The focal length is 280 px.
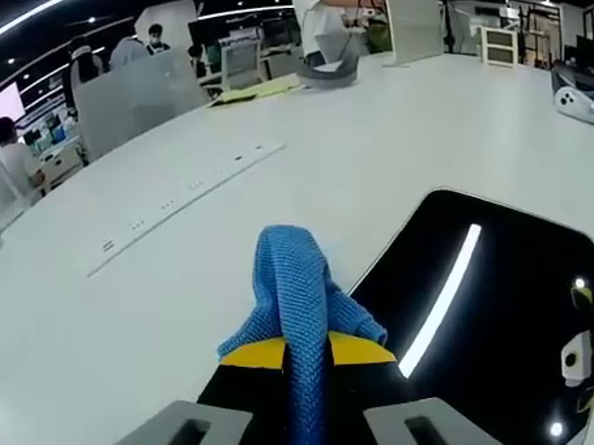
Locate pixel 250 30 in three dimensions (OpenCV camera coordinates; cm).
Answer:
(-94.8, -381.1, 447.2)

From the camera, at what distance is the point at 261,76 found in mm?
2546

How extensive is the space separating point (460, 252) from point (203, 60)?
4.521 meters

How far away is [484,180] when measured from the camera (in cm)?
21.3

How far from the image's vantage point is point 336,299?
0.128m

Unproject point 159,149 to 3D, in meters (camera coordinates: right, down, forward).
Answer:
(-0.286, -0.151, 0.510)

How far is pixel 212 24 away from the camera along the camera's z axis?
305.4 cm

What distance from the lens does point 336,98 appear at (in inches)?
20.95

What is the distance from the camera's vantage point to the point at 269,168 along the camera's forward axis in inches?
12.13

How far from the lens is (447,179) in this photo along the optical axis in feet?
0.744

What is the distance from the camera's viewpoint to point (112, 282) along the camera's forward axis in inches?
7.92

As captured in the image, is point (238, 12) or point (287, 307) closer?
point (287, 307)

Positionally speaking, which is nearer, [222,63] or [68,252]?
[68,252]

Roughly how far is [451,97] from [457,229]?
1.398ft

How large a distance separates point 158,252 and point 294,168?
16.5 centimetres

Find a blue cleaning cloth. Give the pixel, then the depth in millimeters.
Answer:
(295,303), 113 millimeters

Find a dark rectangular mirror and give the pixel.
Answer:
(505,328)

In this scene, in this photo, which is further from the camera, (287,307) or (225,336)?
(225,336)

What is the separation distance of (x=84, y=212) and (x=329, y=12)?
1524 millimetres

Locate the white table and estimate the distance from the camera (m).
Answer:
[125, 287], 0.193 m
